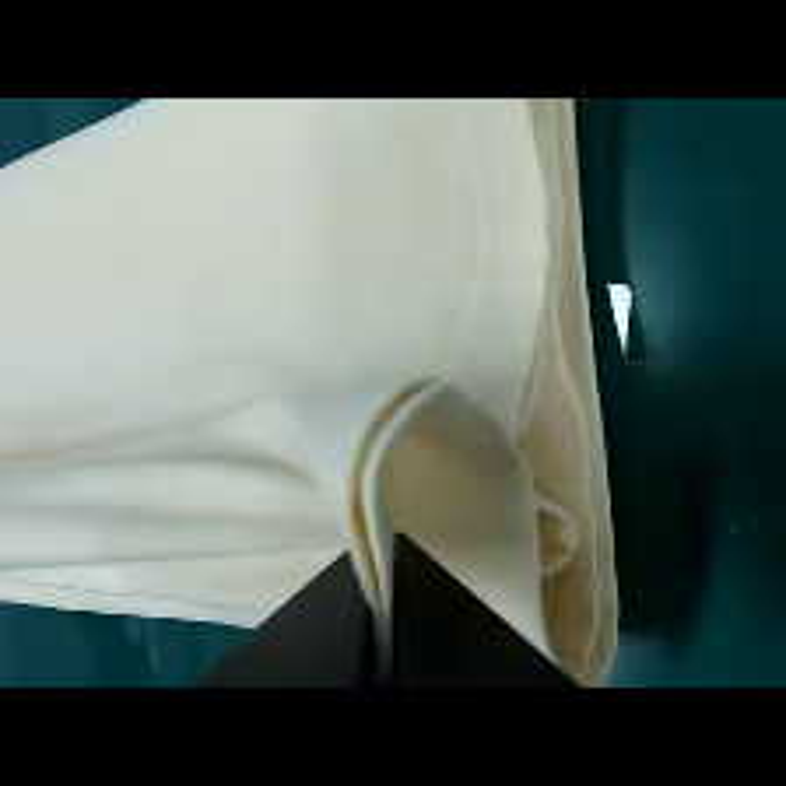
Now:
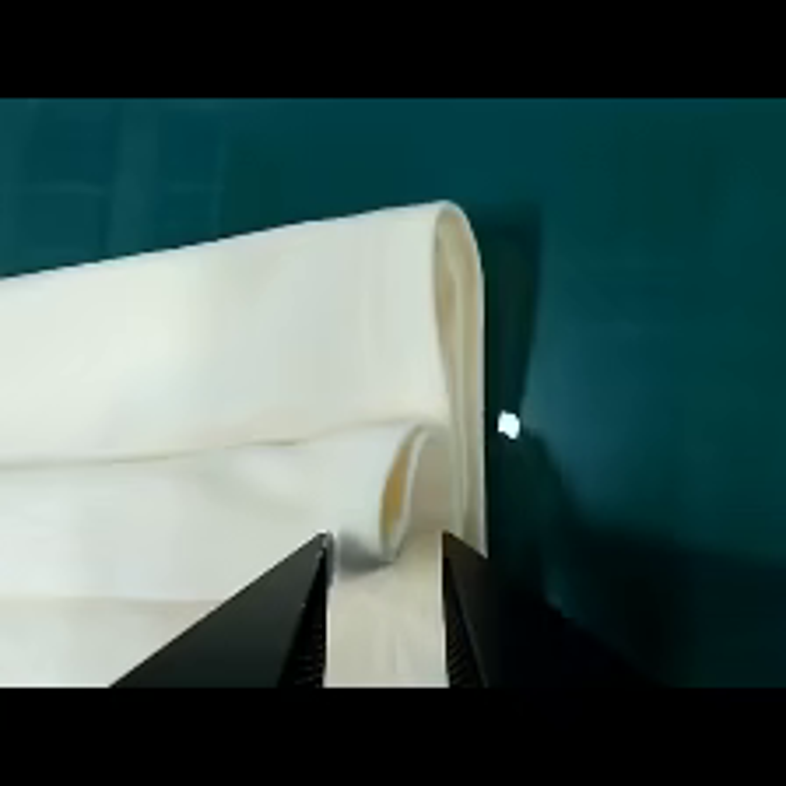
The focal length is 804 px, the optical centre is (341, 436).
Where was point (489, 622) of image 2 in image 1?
on the gripper
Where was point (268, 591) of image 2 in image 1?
on the gripper
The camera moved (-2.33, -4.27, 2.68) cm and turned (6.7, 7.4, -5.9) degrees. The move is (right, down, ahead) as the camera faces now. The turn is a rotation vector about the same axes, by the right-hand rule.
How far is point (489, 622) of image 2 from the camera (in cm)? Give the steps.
Same point in image 1: it moves with the camera, so can't triangulate
Depth ≈ 13.0 cm
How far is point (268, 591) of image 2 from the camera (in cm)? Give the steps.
Same point in image 1: it moves with the camera, so can't triangulate
Depth ≈ 13.5 cm
